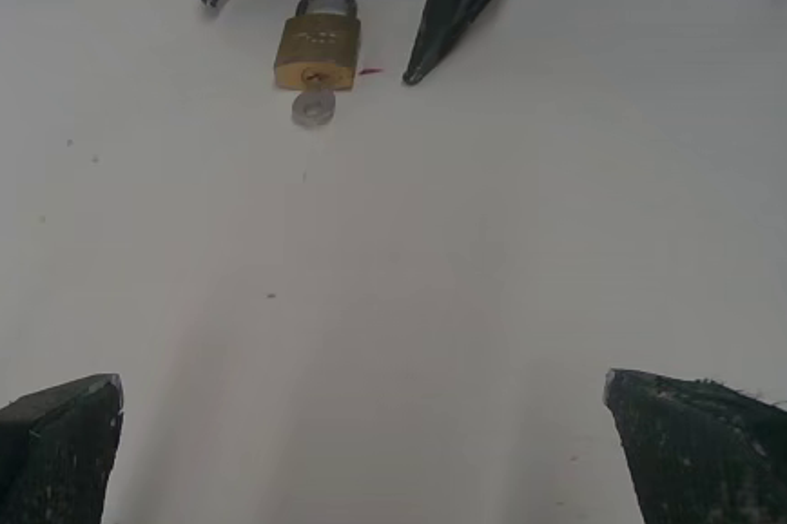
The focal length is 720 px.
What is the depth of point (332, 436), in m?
0.154
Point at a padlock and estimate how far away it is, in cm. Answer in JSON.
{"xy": [318, 46], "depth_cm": 20.3}
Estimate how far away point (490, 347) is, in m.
0.159
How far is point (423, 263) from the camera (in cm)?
17.4
